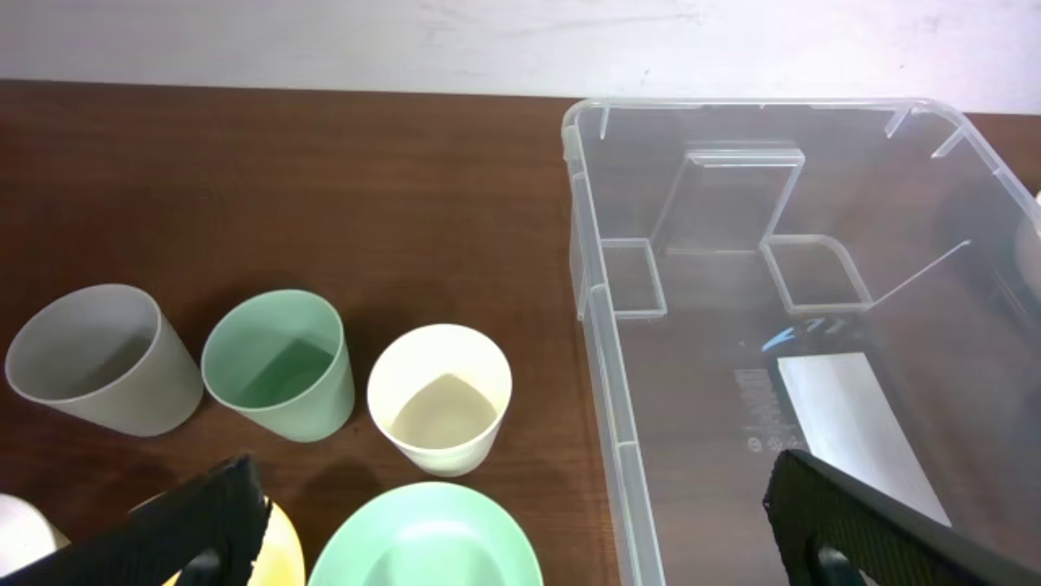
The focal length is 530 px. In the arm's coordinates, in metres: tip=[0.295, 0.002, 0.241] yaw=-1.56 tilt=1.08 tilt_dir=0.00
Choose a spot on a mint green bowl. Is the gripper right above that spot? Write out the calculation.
Mint green bowl: at (426, 539)
Where the gripper would land: below the picture
Offset right in the picture: about -0.047 m
Offset up in the picture: about 0.036 m
Picture right, in the arm's axes = (cos(yaw), sin(yaw)) = (cos(-1.56), sin(-1.56)) = (0.011, -1.000)
Picture up, in the arm's axes = (-sin(yaw), cos(yaw)) = (1.000, 0.011)
Move = offset right * picture right + offset up * picture up = -0.047 * (0.011, -1.000) + 0.036 * (1.000, 0.011) = (0.035, 0.047) m
Goal = tip + move = (0.295, 0.002) + (0.035, 0.047) = (0.330, 0.049) m
Length of the move = sqrt(0.035^2 + 0.047^2) = 0.059 m
Lined up (within 0.02 m)? 0.059 >= 0.02, so no
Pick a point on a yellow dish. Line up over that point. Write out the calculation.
Yellow dish: at (280, 551)
Where the gripper would land: below the picture
Offset right in the picture: about -0.126 m
Offset up in the picture: about 0.024 m
Picture right, in the arm's axes = (cos(yaw), sin(yaw)) = (cos(-1.56), sin(-1.56)) = (0.011, -1.000)
Picture up, in the arm's axes = (-sin(yaw), cos(yaw)) = (1.000, 0.011)
Move = offset right * picture right + offset up * picture up = -0.126 * (0.011, -1.000) + 0.024 * (1.000, 0.011) = (0.023, 0.126) m
Goal = tip + move = (0.295, 0.002) + (0.023, 0.126) = (0.318, 0.128) m
Length of the move = sqrt(0.023^2 + 0.126^2) = 0.128 m
Lined up to begin with (within 0.02 m)? 0.128 >= 0.02, so no
